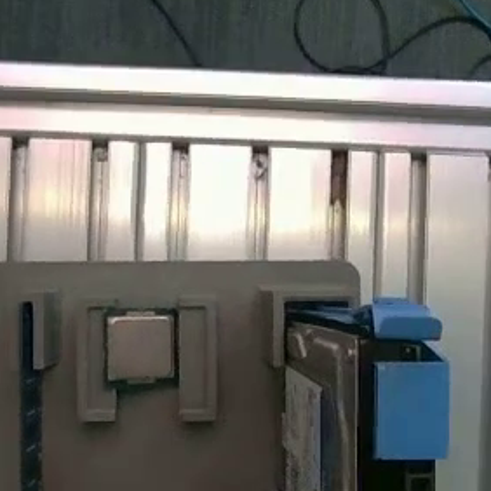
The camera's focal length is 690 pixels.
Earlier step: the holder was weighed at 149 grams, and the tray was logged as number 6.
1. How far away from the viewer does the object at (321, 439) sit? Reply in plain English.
By my estimate, the object at (321, 439) is 228 mm from the camera.
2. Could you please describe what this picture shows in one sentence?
A grey holder with a square metal-topped chip, a dark strip and a metallic part with blue pieces beside it sits on a ridged metal surface, with cables in the background.
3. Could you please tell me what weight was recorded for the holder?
149 grams
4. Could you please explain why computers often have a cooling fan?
A fan moves heat away from the components so they don't overheat.
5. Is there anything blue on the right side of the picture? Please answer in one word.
Yes
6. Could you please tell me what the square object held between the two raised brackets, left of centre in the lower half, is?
A processor chip
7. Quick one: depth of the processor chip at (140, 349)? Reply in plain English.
The z-distance from the camera to the processor chip at (140, 349) is 324 mm.
